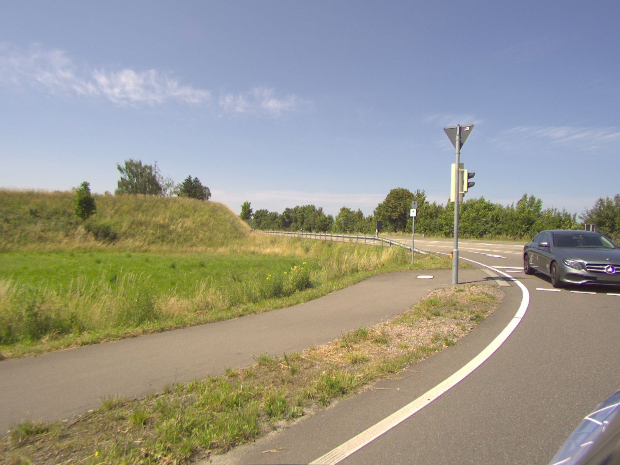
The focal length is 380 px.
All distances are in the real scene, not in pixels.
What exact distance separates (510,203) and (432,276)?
46.7m

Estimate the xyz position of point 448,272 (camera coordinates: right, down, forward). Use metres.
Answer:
(4.89, 1.35, 13.90)

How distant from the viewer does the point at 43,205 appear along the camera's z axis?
40.8 metres

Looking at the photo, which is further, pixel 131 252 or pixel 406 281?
pixel 131 252

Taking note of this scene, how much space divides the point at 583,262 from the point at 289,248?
121ft

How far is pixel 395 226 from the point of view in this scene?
250 feet

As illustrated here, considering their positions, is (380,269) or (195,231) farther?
(195,231)

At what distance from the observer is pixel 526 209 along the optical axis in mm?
50133

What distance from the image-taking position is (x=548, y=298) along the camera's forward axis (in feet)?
28.8

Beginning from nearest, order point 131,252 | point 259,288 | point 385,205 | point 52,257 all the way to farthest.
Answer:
point 259,288, point 52,257, point 131,252, point 385,205

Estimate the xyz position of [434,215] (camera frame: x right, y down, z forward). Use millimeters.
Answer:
(21168, -2838, 66838)

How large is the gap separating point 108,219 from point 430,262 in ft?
129

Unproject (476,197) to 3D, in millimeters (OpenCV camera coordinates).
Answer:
(24229, -4940, 57482)

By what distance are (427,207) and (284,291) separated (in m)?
61.0

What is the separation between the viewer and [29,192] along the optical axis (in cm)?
4157

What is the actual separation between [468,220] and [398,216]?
60.5ft

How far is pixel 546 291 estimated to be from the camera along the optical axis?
9.61 meters

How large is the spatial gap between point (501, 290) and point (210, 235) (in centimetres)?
4480

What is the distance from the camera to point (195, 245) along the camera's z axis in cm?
4713

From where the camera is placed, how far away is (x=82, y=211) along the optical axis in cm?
3923

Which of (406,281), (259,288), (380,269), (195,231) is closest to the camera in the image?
(259,288)

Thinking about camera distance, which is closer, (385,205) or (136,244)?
(136,244)

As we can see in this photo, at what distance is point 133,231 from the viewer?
4369cm
